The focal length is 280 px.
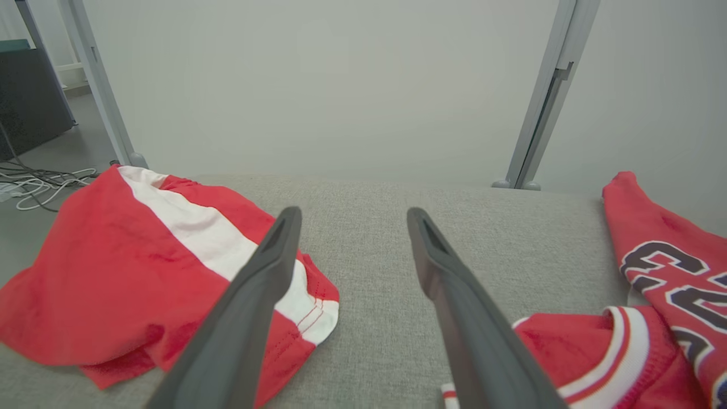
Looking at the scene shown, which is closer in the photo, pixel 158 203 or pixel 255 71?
pixel 158 203

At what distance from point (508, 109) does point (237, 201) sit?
1.845ft

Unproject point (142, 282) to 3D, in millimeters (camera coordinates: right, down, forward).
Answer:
(-148, 57, 181)

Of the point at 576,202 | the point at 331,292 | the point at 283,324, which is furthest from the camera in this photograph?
the point at 576,202

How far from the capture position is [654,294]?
0.16 meters

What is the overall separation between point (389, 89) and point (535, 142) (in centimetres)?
34.7

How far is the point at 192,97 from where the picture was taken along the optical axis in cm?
63.7

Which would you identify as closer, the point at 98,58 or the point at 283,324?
the point at 283,324

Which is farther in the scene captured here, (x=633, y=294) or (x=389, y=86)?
(x=389, y=86)

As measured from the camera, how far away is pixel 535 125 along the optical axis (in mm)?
590

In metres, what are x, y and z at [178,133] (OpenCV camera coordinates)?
(-0.466, -0.160, 0.689)

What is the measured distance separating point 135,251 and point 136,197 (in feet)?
0.17

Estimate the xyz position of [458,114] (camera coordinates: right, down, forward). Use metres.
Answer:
(0.203, -0.177, 0.592)

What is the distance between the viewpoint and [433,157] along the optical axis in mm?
648

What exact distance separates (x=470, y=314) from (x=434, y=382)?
4.72 inches

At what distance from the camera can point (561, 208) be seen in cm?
32.3

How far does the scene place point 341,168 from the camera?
2.264ft

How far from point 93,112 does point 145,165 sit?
1617 millimetres

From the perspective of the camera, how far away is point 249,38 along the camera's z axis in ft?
1.84

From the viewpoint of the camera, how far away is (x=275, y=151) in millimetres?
686

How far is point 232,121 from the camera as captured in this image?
65.7 centimetres

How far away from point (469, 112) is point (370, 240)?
45.2 cm

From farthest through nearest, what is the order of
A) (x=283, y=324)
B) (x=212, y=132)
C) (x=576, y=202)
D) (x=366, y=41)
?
(x=212, y=132)
(x=366, y=41)
(x=576, y=202)
(x=283, y=324)
